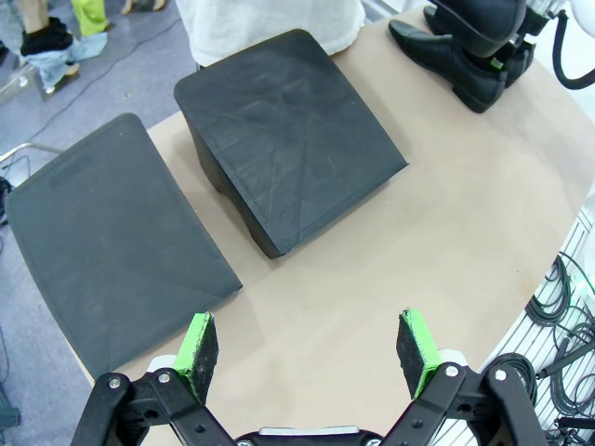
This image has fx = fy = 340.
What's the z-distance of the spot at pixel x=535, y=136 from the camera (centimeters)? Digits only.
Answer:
56.6
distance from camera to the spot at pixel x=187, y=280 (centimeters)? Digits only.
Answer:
35.1
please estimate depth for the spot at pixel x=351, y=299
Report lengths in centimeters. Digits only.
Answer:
42.7
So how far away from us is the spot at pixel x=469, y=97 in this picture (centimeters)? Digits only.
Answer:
53.8
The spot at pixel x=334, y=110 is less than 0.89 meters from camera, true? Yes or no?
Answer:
yes
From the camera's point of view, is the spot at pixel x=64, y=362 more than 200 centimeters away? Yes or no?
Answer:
no
